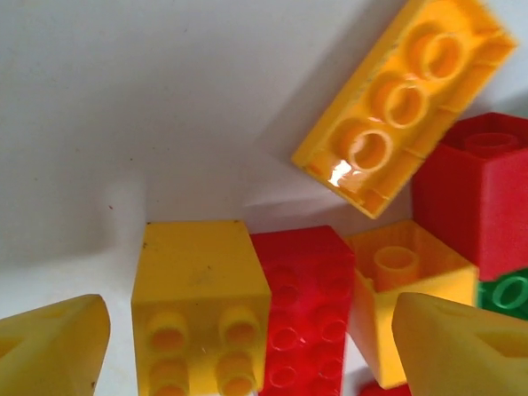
Operator: Would a rightward motion of the gripper carry it away from the red brick at pixel [302, 312]? Answer yes or no.
Robot: No
Operator: Looking at the picture, is the long yellow brick at pixel [413, 90] to the right or to the left of the fingertips?
Robot: right
Operator: Lateral avoidance of the square yellow brick at pixel [200, 303]: which direction should the gripper move?
Robot: right
Operator: I need the image direction: is the square yellow brick at pixel [200, 303] up or down from the long yellow brick at pixel [413, 90] in this shot?
Robot: down
Operator: i'm wondering: would 0.9 inches forward leave the fingertips short of the red brick at pixel [302, 312]? Answer yes or no.
Robot: No
Operator: Should the long yellow brick at pixel [413, 90] go down or up in the frame in order to reach the red brick at pixel [302, 312]?
Robot: down
